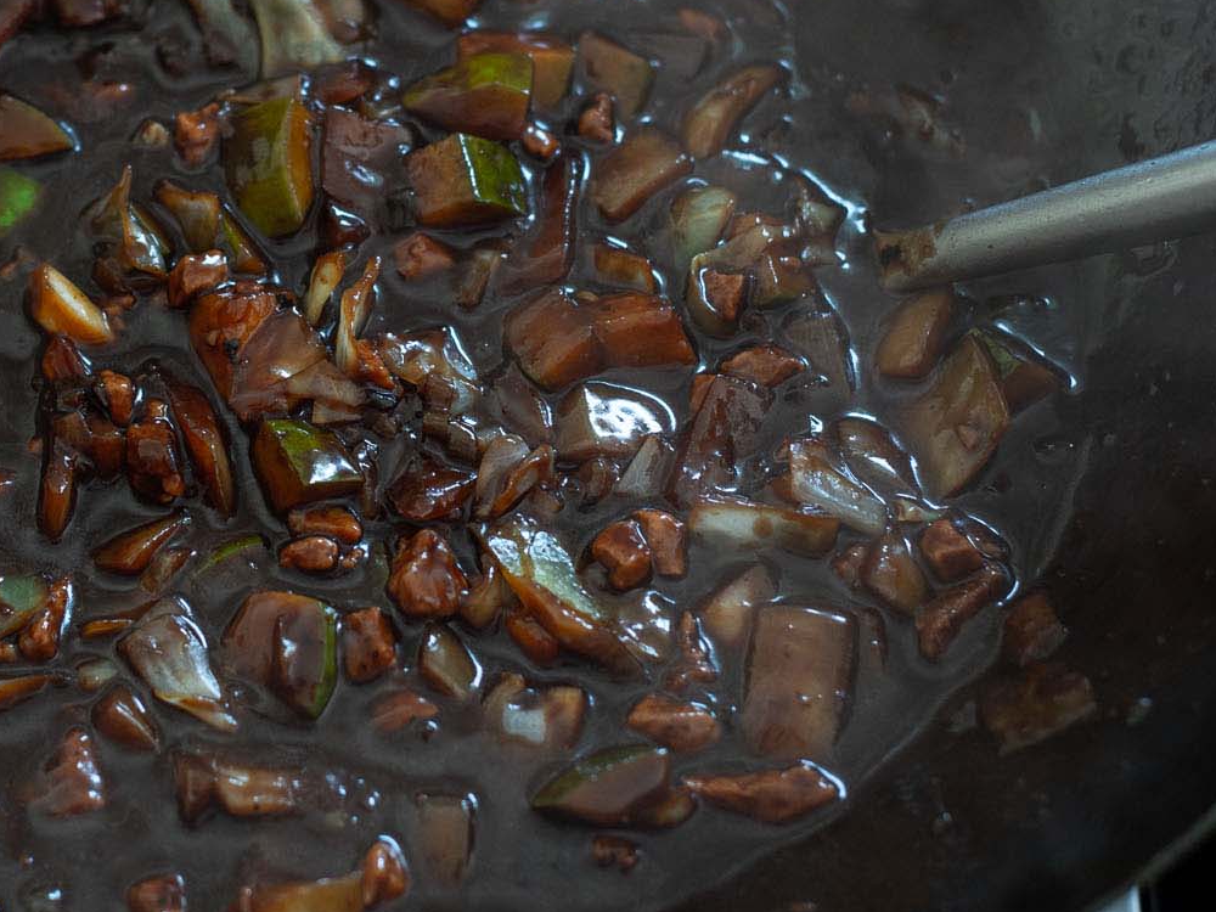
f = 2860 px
| the chopped vegetable @ (x=956, y=420) span across (inches) | 0.7 |
| the chopped vegetable @ (x=956, y=420) estimated length (inches) | 1.2 |
| measured depth of the chopped vegetable @ (x=956, y=420) (inches) | 20.4 |
